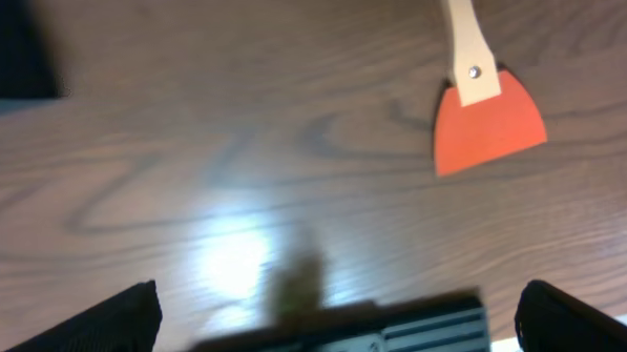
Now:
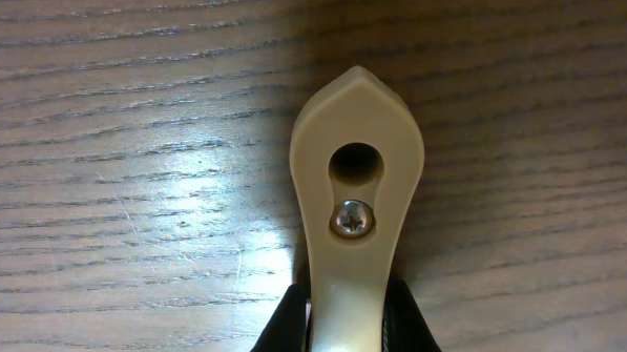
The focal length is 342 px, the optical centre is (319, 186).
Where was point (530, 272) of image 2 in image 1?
[499, 14]
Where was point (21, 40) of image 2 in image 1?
out of view
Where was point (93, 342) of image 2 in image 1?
[348, 88]
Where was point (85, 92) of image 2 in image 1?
out of view
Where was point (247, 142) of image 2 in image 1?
out of view
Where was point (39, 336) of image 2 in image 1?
[327, 90]
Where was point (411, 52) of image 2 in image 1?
out of view
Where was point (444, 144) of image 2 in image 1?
out of view
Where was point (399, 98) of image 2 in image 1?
out of view
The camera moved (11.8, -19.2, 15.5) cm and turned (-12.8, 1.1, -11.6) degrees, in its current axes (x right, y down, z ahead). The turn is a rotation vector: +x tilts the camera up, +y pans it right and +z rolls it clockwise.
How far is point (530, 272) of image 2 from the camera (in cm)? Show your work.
In image 1: (499, 14)
Lens distortion: small
Corrected for the turn = (499, 14) rotated by (12.8, -1.1, 11.6) degrees = (558, -45)
Shift in y = -45 − 272 = -317 px
Pixels from centre = -45 − 186 = -231 px
Depth = (focal length × move down − pixels from centre × move ahead) ÷ shift = (342 × (-19.2) − (-231) × 15.5) ÷ (-317) = (-6566.4 − (-3580.5)) ÷ (-317) = -2985.9 ÷ (-317) = 9.4 cm
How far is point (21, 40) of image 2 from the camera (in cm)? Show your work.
In image 1: out of view, so can't triangulate
Depth by eye ≈ 7.1 cm
